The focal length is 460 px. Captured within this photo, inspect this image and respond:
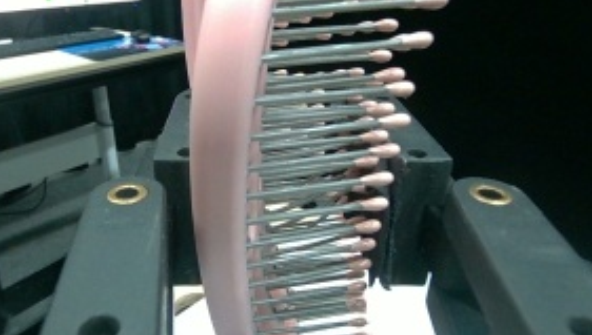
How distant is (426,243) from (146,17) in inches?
89.64

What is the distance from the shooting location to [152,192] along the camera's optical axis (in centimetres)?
7.5

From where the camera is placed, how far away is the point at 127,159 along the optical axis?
7.364 feet

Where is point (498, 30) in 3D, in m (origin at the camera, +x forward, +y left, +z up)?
(1.037, -0.444, 0.304)

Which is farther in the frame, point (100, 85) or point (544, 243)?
point (100, 85)

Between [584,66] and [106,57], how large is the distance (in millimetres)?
1147

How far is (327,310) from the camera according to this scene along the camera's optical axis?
0.308ft

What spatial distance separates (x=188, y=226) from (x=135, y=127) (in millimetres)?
2377

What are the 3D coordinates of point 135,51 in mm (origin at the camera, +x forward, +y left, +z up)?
(1297, 474, 343)

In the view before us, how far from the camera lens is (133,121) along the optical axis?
228.5 cm

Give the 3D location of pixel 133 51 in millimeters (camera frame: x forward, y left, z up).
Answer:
(1297, 481, 343)

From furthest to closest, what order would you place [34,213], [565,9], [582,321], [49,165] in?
[34,213] > [49,165] > [565,9] > [582,321]

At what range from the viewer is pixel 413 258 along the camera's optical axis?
0.094 meters

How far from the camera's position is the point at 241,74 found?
0.212 feet

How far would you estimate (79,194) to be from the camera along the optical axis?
6.399 feet

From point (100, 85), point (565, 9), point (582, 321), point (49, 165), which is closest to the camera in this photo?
point (582, 321)

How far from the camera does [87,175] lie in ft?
6.915

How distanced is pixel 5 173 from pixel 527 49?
1607mm

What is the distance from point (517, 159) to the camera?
110.2 cm

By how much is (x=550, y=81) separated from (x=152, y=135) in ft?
6.300

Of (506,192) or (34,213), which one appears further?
(34,213)

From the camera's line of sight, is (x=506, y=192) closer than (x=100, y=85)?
Yes

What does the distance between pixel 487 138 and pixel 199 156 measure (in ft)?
3.794
